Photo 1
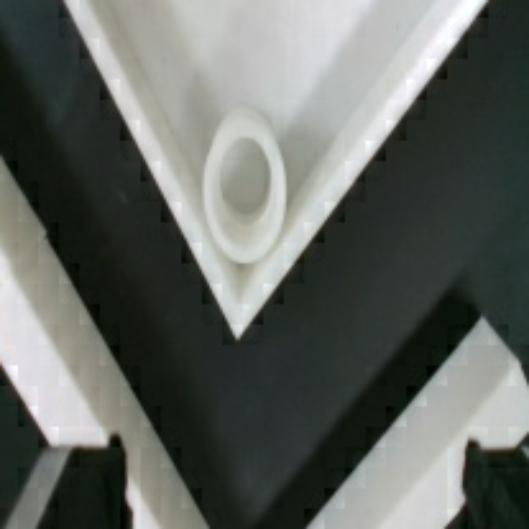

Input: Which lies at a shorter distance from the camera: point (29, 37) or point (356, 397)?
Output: point (29, 37)
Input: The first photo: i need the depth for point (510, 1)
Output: 181 millimetres
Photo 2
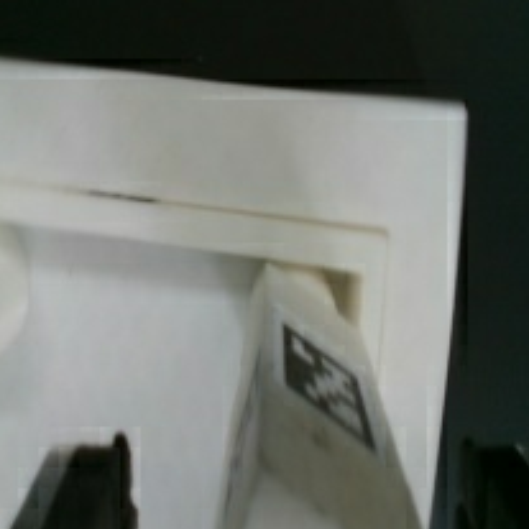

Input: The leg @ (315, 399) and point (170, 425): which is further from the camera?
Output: point (170, 425)
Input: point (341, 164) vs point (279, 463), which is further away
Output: point (341, 164)
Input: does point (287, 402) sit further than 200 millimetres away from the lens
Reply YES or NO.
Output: NO
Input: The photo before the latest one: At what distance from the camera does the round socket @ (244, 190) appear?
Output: 186 millimetres
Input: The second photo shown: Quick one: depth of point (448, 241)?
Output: 119 millimetres
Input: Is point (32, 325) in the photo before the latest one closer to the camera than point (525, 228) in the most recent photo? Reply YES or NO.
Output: NO
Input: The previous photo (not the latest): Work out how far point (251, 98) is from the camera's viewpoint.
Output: 185 millimetres
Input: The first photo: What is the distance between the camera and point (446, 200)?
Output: 195 millimetres
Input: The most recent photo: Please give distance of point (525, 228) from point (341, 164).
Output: 78 millimetres
